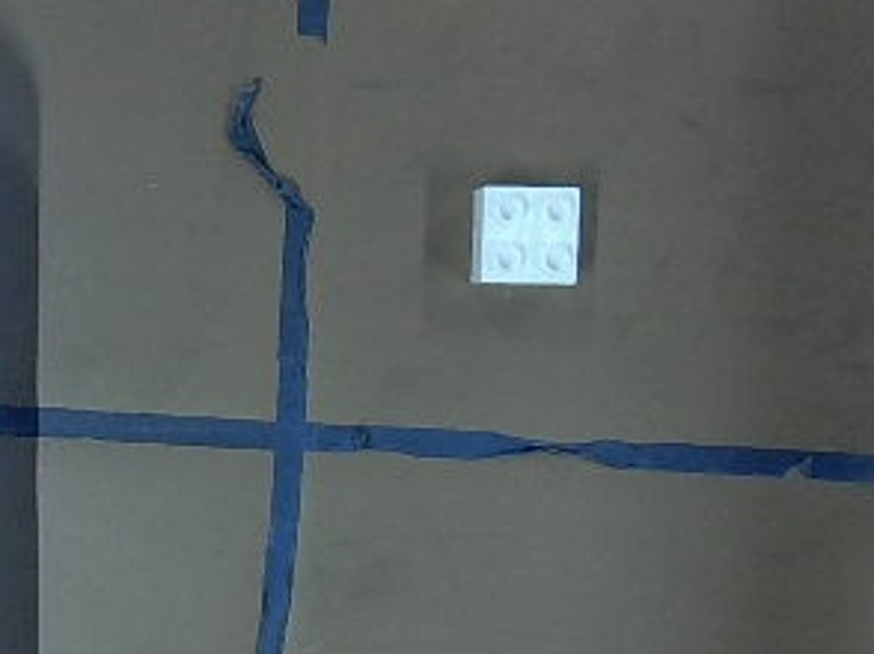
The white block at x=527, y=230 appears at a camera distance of 45.2 centimetres.
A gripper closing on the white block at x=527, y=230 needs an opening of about 3.4 centimetres.
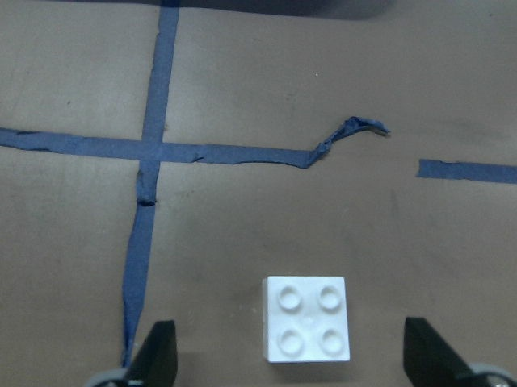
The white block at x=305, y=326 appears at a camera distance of 14.7 centimetres.
